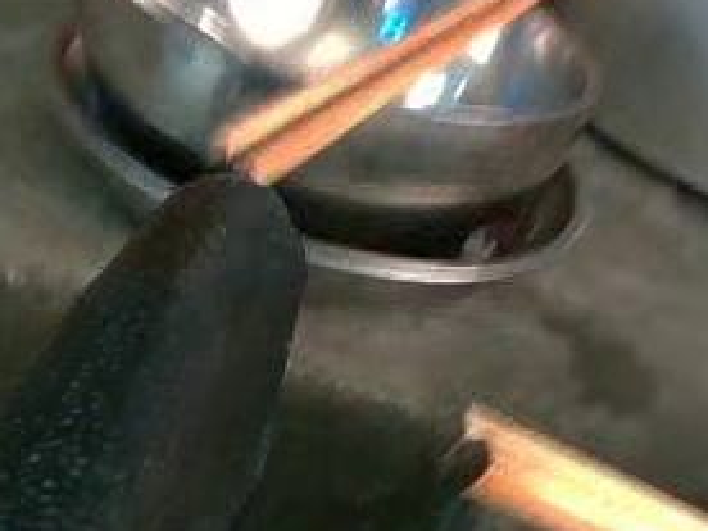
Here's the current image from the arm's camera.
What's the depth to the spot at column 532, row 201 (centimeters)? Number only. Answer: 28
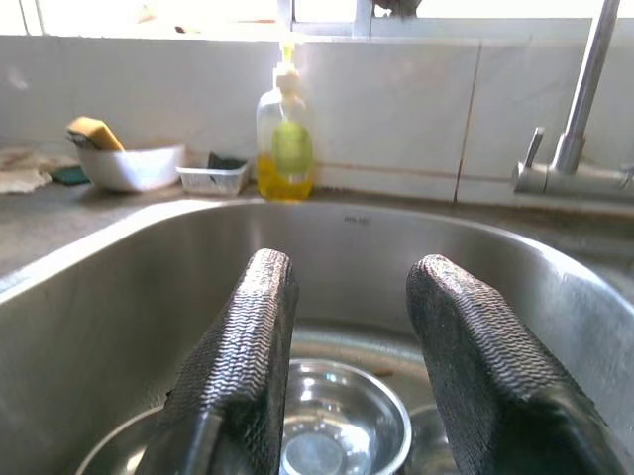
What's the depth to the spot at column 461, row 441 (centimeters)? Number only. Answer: 7
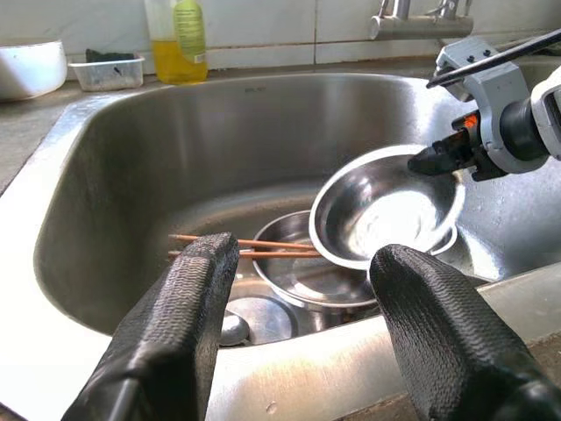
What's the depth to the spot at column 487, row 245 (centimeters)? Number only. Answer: 44
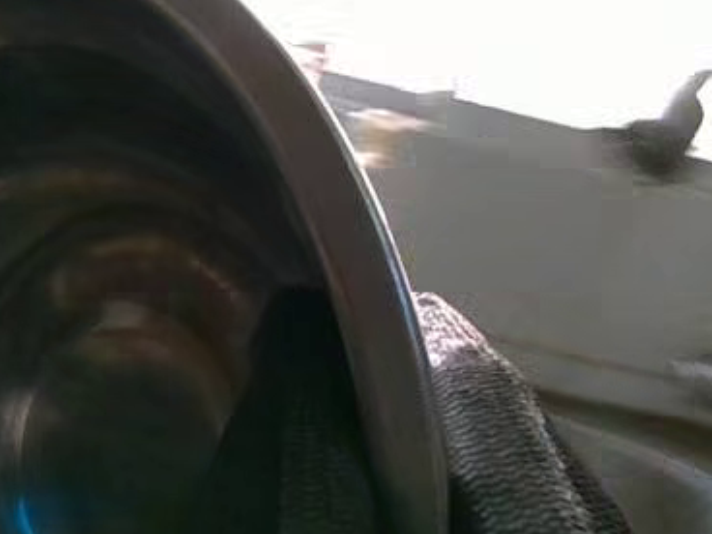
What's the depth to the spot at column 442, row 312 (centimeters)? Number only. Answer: 8
